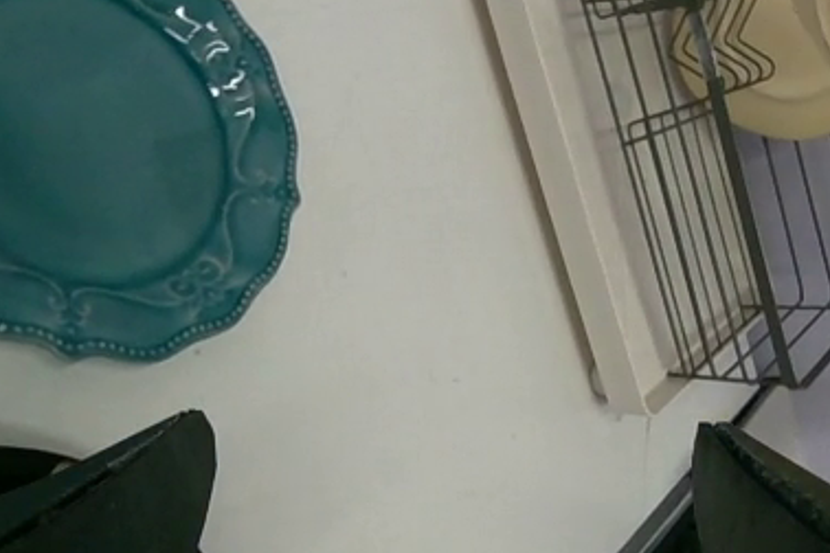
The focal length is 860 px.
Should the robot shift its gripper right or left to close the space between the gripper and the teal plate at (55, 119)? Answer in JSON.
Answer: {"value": "left"}
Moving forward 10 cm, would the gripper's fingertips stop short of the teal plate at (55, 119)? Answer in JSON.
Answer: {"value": true}
